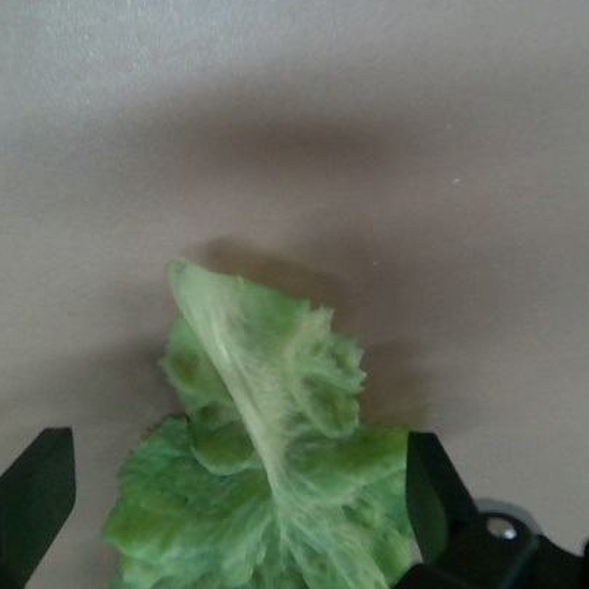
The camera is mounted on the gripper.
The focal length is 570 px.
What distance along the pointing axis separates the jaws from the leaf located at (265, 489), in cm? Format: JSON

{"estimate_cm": 2.2}

